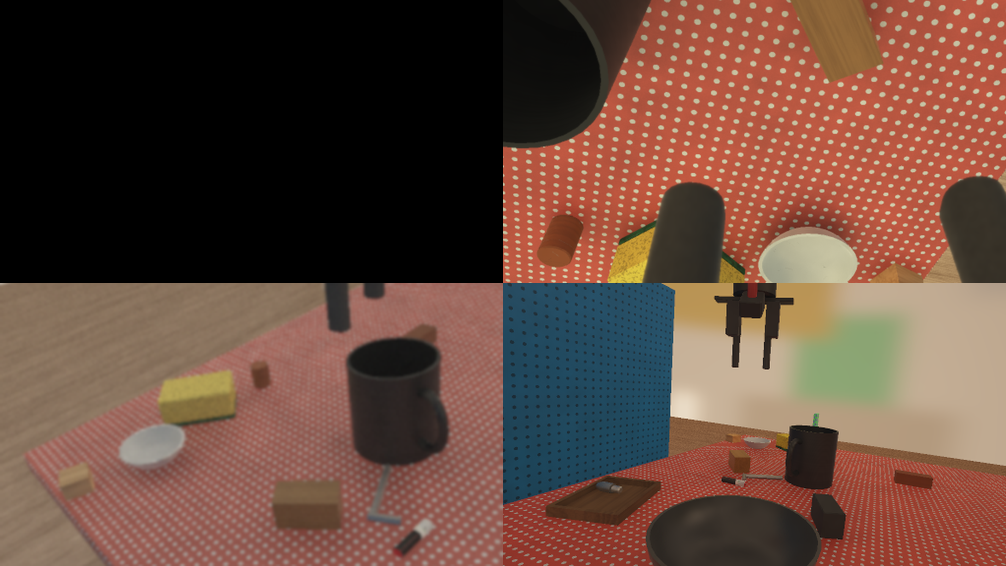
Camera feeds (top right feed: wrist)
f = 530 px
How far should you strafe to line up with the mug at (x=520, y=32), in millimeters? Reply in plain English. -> The lateral offset of the mug at (x=520, y=32) from the gripper fingertips is 150 millimeters to the left.
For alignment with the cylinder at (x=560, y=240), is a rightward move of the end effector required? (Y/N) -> N
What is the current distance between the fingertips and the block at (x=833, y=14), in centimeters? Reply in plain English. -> The gap between the jaw tips and the block at (x=833, y=14) is about 18 centimeters.
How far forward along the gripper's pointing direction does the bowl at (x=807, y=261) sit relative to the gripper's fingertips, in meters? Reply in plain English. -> Only counting the approach direction, the bowl at (x=807, y=261) is forward of the fingertip plane by 0.21 meters.
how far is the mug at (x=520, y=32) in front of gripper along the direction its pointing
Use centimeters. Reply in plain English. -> The remaining forward travel before the fingers are even with the mug at (x=520, y=32) is 19 centimeters.
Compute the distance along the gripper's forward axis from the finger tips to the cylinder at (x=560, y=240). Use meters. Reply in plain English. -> The approach depth from the fingertips to the cylinder at (x=560, y=240) is about 0.19 meters.
